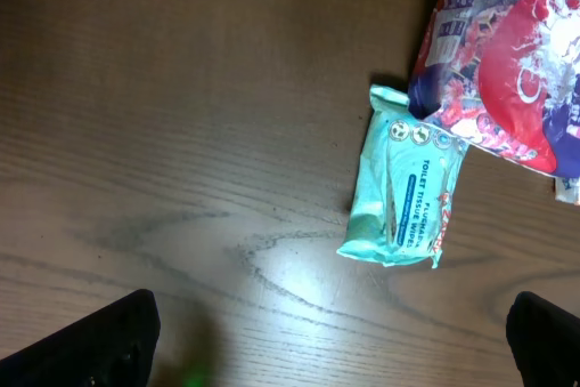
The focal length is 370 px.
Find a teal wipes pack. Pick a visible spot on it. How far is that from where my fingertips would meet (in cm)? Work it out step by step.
Where the fingertips would meet: at (327, 313), depth ≈ 9.5 cm
Teal wipes pack: at (413, 154), depth ≈ 24.7 cm
Forward = object depth - fingertip depth = 24.7 - 9.5 = 15.2 cm
Right of the fingertips ≈ 5.5 cm
Down from the fingertips ≈ -5.2 cm
Distance = √(forward² + right² + down²) = √(15.2² + 5.5² + (-5.2)²) = 17.0 cm
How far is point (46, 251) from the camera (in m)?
0.283
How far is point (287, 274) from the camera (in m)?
0.299
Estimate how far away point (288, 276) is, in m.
0.300
